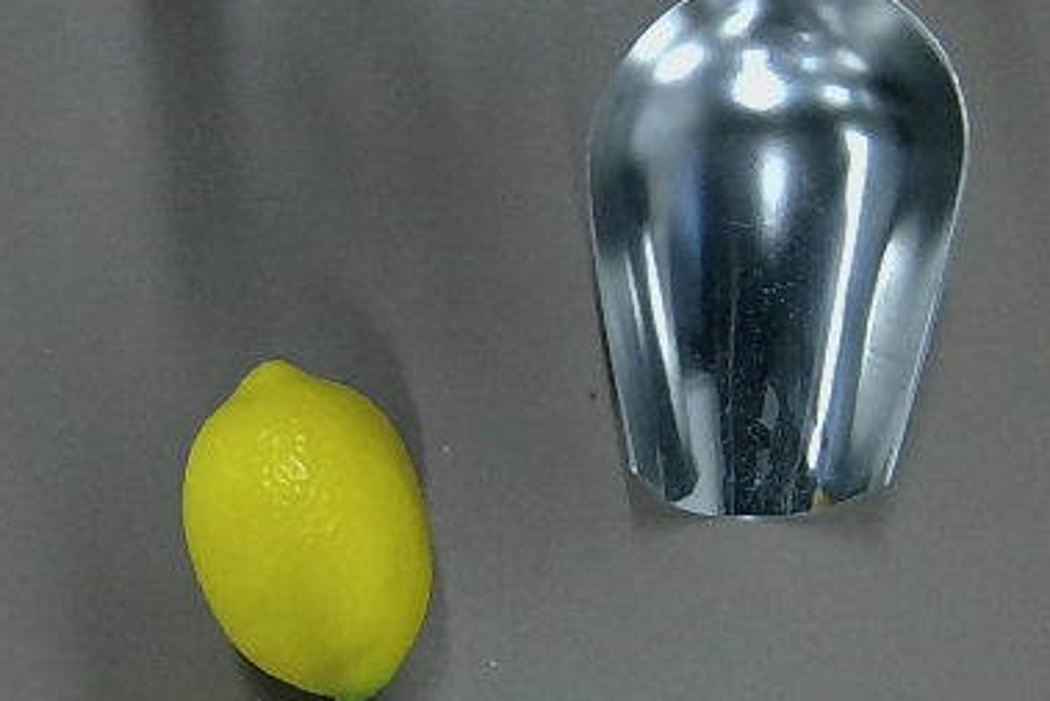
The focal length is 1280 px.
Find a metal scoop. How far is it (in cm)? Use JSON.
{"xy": [779, 128], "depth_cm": 33.9}
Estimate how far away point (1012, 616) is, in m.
0.358
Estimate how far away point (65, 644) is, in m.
0.388
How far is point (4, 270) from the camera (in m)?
0.398
